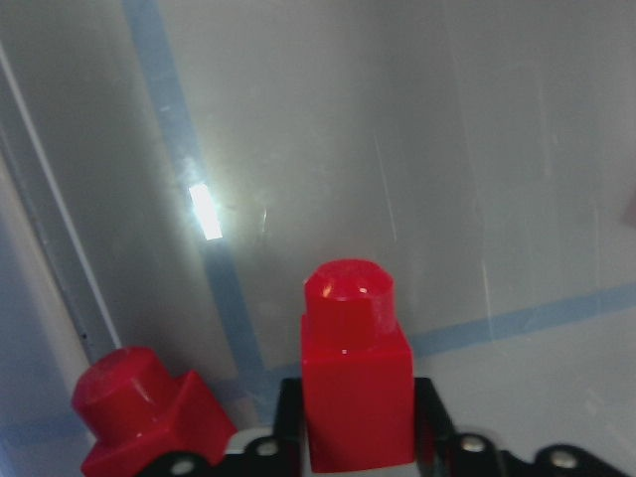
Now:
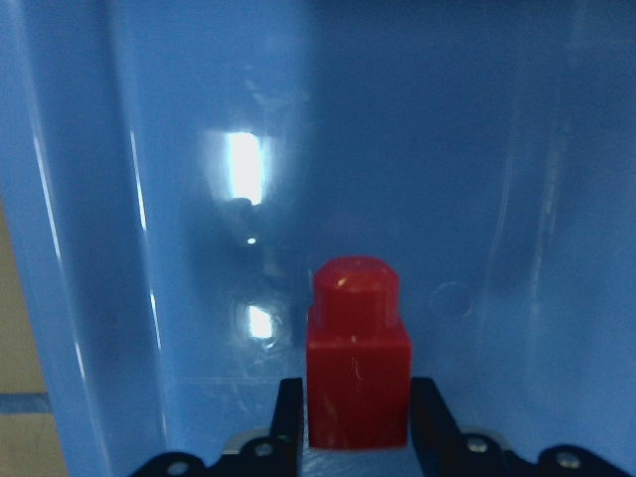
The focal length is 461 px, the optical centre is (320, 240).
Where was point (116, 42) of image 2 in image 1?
out of view
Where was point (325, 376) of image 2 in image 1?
moved
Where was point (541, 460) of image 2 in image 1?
on the gripper
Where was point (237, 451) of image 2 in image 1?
on the gripper
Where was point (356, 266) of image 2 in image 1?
moved
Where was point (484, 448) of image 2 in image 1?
on the gripper
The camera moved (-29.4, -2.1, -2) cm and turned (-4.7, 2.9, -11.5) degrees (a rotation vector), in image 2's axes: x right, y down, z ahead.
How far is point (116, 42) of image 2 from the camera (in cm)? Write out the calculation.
Match in image 1: out of view, so can't triangulate
Depth ≈ 13.3 cm
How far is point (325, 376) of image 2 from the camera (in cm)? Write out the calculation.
Match in image 1: it moved, so can't triangulate
Depth ≈ 13.8 cm
